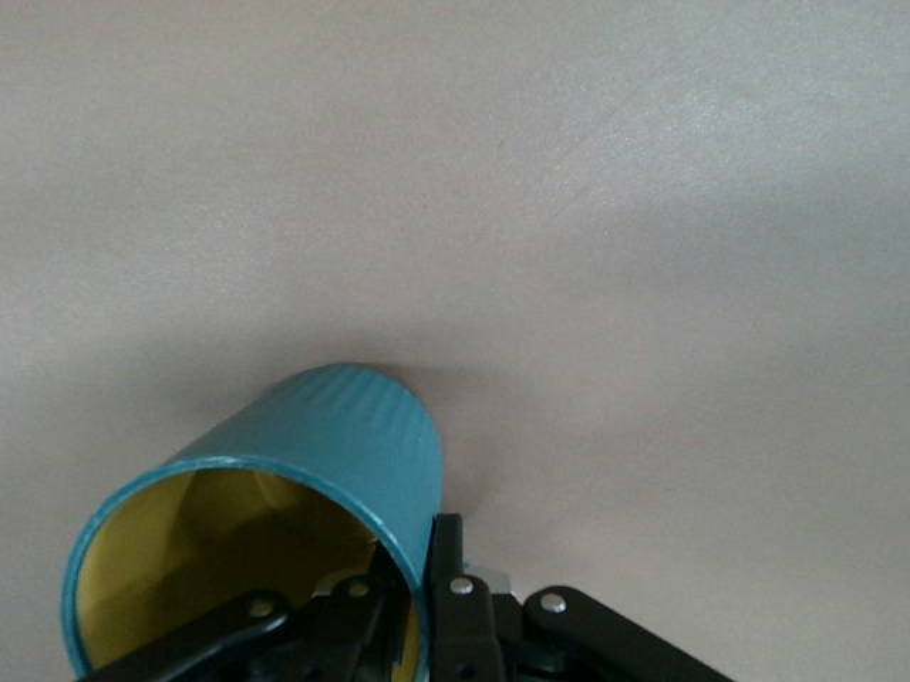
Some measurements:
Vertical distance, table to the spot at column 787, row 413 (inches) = 0.0
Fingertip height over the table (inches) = 1.8
